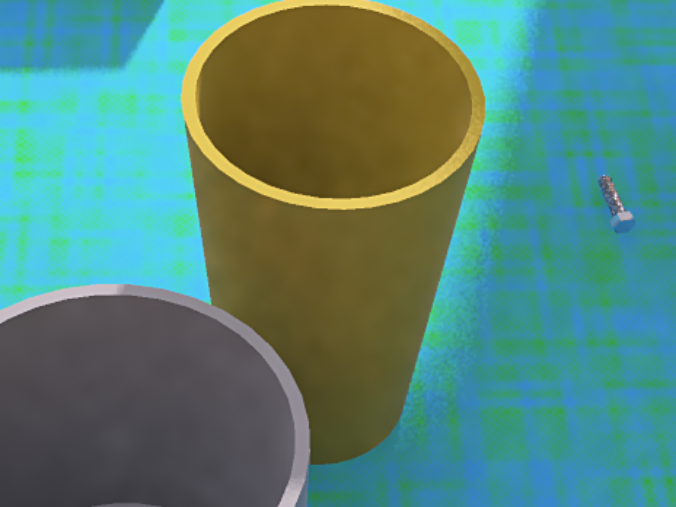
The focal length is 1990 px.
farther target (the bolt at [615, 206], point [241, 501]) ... the bolt at [615, 206]
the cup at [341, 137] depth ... 48.8 cm
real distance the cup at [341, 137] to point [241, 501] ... 9.2 cm
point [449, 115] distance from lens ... 46.0 cm
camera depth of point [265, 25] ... 46.0 cm
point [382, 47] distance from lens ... 46.6 cm
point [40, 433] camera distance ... 46.0 cm
